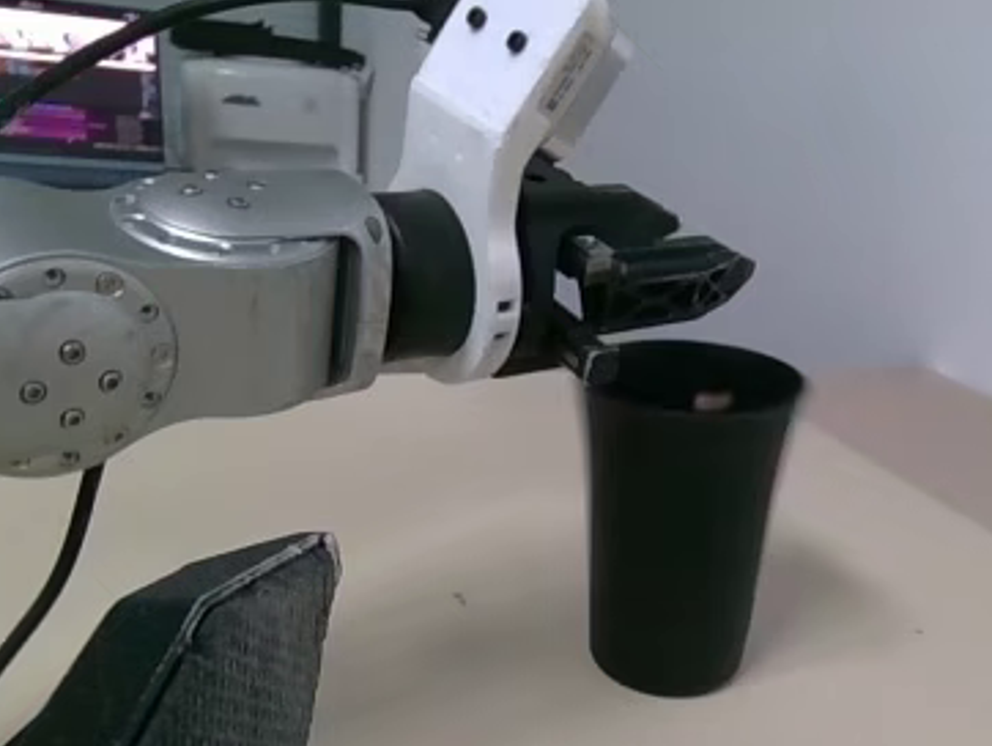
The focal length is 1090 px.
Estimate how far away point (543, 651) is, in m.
0.426
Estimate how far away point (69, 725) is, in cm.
6.5
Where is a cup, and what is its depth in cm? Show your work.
Position in the image: (653, 612)
Edges: (591, 497), (762, 536)
Size in pixels = sqrt((762 - 591)^2 + (536 - 497)^2) = 175 px
Real size: about 6.3 cm
Depth = focal length * real size / size in pixels = 1090 * 6.3 / 175 = 39.2 cm
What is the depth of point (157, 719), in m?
0.066
